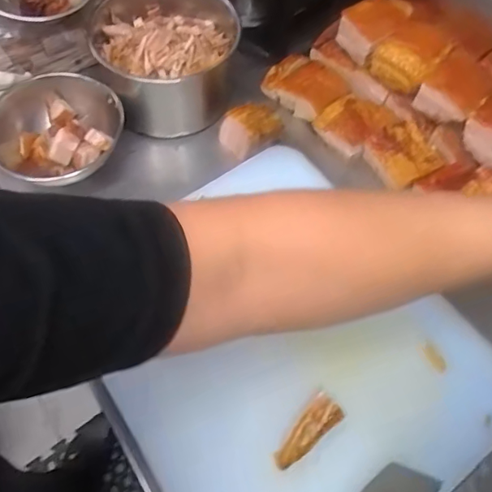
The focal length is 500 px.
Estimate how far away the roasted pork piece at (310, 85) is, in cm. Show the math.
Endpoints: (274, 65), (328, 106)
Real size ≈ 9.8 cm
Size in the image = √((328 - 274)² + (106 - 65)²) = 68 px
Distance from the camera = focal length · real size / size in the image = 500 · 9.8 / 68 = 72.1 cm
